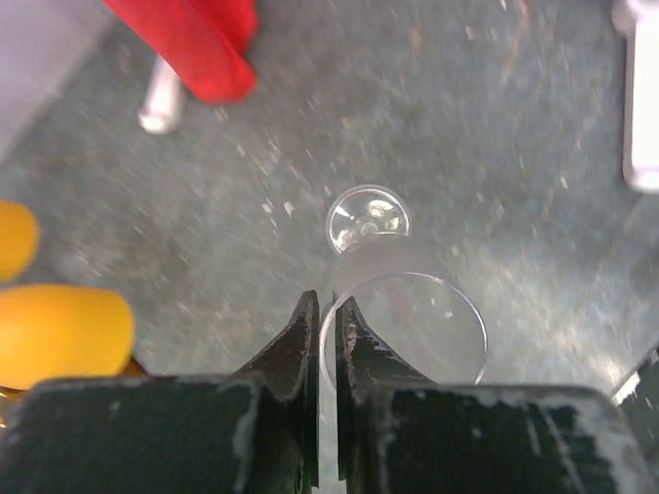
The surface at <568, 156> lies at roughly 390 millimetres from the camera.
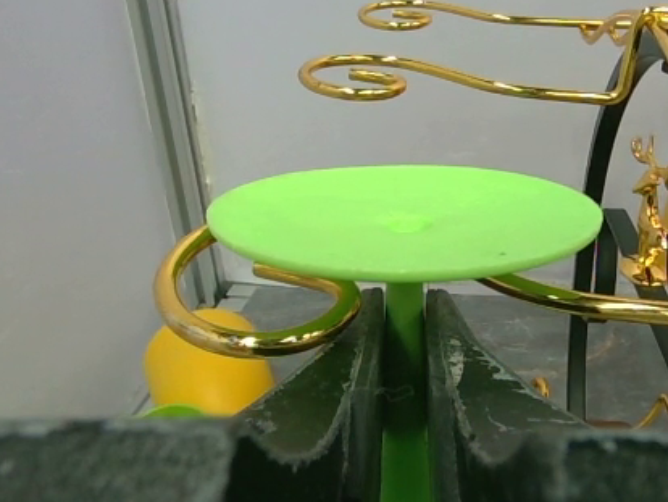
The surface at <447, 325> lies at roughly 116 millimetres from the camera.
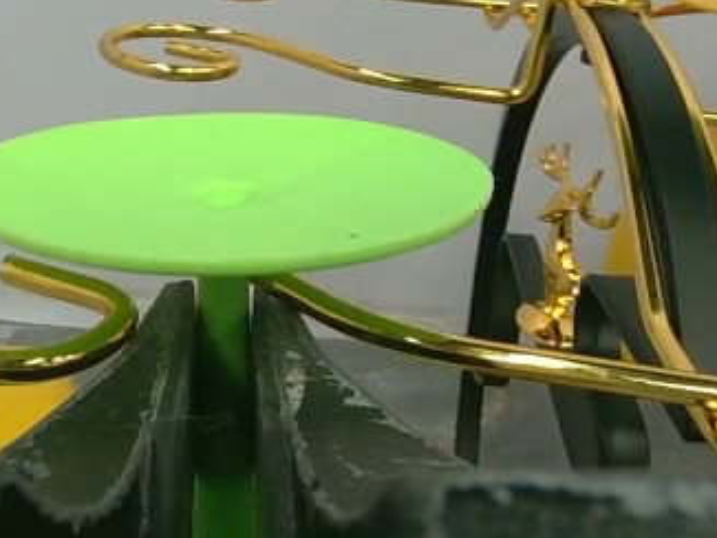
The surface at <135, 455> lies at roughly 77 millimetres from the camera.
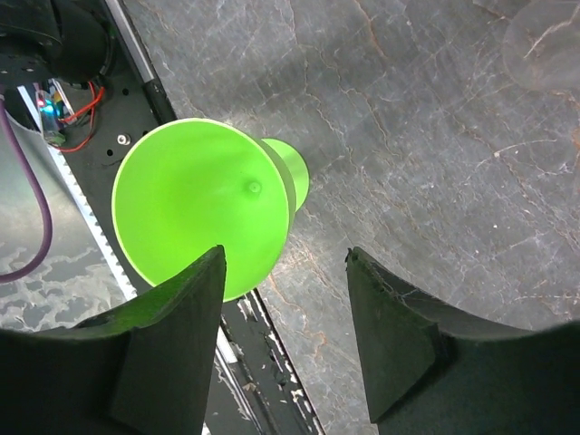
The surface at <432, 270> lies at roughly 314 millimetres from the camera.
